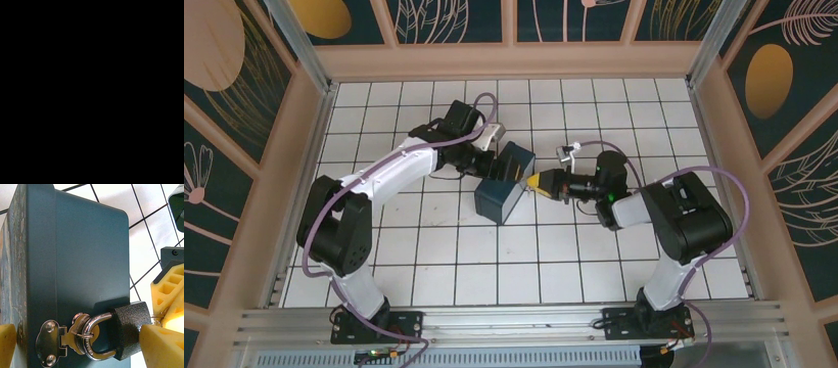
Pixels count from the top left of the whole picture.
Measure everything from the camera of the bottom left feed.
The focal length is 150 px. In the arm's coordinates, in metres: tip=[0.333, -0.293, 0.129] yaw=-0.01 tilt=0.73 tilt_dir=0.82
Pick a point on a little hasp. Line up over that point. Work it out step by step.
Little hasp: pixel (53, 342)
Going straight down, the gripper lands at: (77, 331)
Offset right in the image ≈ -0.019 m
Offset up in the image ≈ 0.000 m
Image right, in the arm's axes = (cos(yaw), sin(yaw)) = (cos(-0.01), sin(-0.01)) = (1.000, -0.010)
Image up, in the arm's axes = (-sin(yaw), cos(yaw)) = (0.010, 1.000)
Move = offset right × image right + offset up × image up = -0.019 × (1.000, -0.010) + 0.000 × (0.010, 1.000) = (-0.019, 0.000) m
Target = tip + move = (0.333, -0.293) + (-0.019, 0.000) = (0.314, -0.293) m
Distance to move = √((-0.019)² + 0.000²) = 0.019 m
Lined up already (within 0.02 m)? 0.019 < 0.02, so yes
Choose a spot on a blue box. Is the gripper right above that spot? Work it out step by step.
Blue box: pixel (80, 253)
Going straight down, the gripper lands at: (77, 331)
Offset right in the image ≈ -0.003 m
Offset up in the image ≈ 0.048 m
Image right, in the arm's axes = (cos(yaw), sin(yaw)) = (cos(-0.01), sin(-0.01)) = (1.000, -0.010)
Image up, in the arm's axes = (-sin(yaw), cos(yaw)) = (0.010, 1.000)
Move = offset right × image right + offset up × image up = -0.003 × (1.000, -0.010) + 0.048 × (0.010, 1.000) = (-0.003, 0.048) m
Target = tip + move = (0.333, -0.293) + (-0.003, 0.048) = (0.330, -0.245) m
Distance to move = √((-0.003)² + 0.048²) = 0.048 m
Lined up (within 0.02 m)? 0.048 ≥ 0.02, so no
